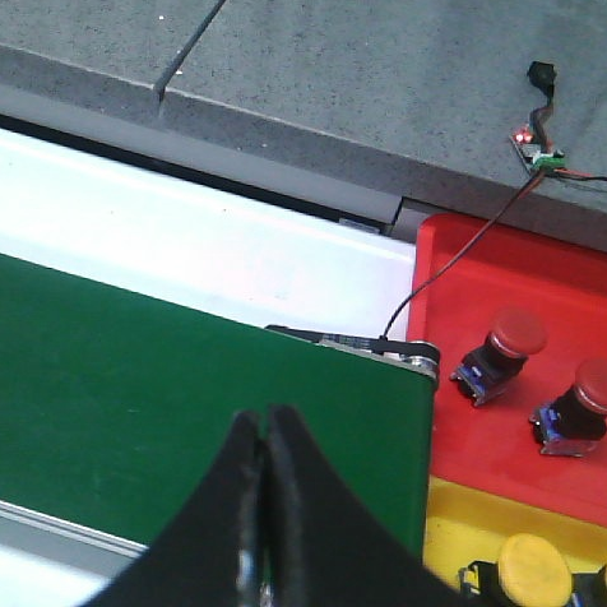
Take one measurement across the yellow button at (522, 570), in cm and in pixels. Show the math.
True size ≈ 3.6 cm
Edges: (497, 570), (568, 570)
Size in the image = 568 - 497 = 71 px
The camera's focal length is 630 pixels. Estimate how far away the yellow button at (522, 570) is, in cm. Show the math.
Distance from the camera = focal length * true size / size in the image = 630 * 3.6 / 71 = 31.9 cm
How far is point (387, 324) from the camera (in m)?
0.491
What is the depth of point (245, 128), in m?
0.521
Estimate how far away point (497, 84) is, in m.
0.596
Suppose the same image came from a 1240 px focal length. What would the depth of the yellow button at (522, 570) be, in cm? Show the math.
Distance from the camera = focal length * true size / size in the image = 1240 * 3.6 / 71 = 62.9 cm
